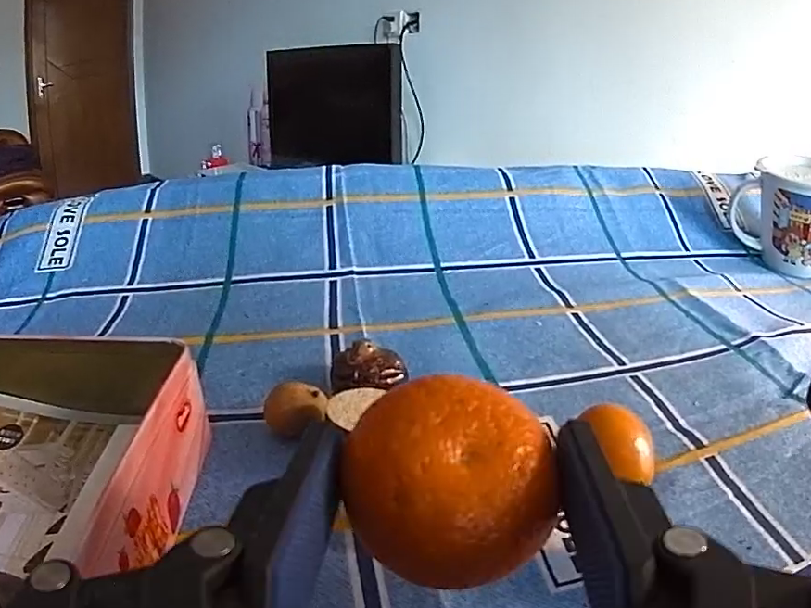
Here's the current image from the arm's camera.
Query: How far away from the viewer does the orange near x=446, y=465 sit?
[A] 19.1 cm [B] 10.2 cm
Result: B
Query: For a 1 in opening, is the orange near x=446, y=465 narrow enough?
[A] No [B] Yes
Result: A
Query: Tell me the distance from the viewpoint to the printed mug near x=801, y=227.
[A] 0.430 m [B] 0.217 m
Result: A
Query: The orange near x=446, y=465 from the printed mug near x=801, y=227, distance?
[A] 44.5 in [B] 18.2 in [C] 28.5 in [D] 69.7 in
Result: B
